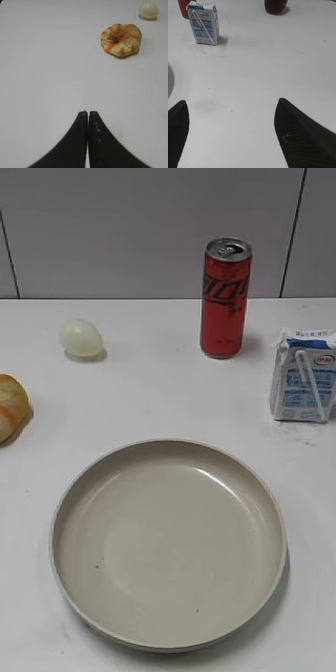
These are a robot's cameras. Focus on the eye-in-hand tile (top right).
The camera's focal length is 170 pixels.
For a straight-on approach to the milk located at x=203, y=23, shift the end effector 2.5 inches left and 0.8 inches up.
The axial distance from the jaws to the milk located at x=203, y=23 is 13.2 inches.
